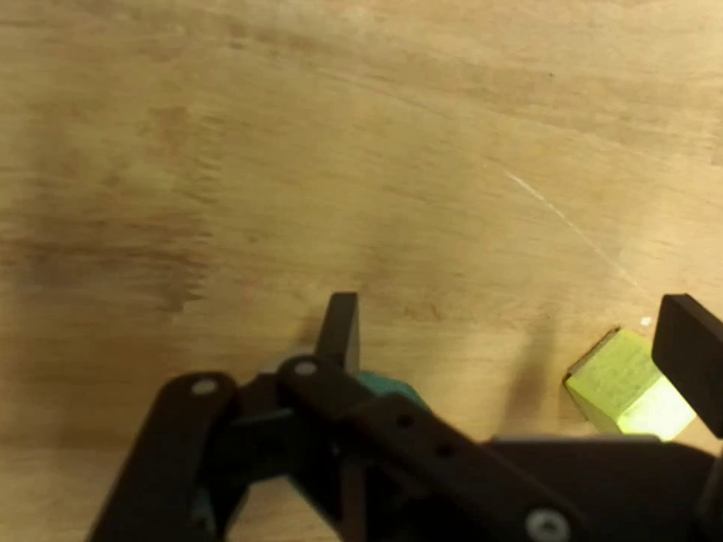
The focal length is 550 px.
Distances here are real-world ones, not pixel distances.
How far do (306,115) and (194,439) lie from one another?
0.103 metres

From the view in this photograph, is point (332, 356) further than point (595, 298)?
No

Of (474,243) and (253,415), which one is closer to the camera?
(253,415)

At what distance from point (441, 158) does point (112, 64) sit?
0.096m

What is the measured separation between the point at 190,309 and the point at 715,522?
0.463ft

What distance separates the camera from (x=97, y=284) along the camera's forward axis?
0.161 meters

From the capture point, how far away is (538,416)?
0.696 feet

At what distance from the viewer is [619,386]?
0.637 ft

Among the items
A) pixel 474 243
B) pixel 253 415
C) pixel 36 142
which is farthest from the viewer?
pixel 474 243

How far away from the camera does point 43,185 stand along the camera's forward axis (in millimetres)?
151

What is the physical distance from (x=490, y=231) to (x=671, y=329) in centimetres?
6.6

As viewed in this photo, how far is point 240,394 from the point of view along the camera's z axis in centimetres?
11.4

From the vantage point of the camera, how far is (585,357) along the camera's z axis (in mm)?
211

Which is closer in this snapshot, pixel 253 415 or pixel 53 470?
pixel 253 415

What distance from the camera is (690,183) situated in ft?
0.678

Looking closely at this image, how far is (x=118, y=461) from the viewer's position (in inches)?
6.81

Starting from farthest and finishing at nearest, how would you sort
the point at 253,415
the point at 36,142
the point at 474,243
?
the point at 474,243 > the point at 36,142 > the point at 253,415

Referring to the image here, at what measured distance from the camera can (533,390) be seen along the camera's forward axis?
209 mm

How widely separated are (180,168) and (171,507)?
103mm

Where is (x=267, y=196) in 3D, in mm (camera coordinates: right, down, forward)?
(-27, -22, 167)

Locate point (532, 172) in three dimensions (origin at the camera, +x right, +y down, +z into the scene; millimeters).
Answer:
(59, -34, 188)

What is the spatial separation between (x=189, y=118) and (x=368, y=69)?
0.053 meters

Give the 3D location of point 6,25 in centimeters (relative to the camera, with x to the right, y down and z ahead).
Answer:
(-8.5, -5.9, 14.2)
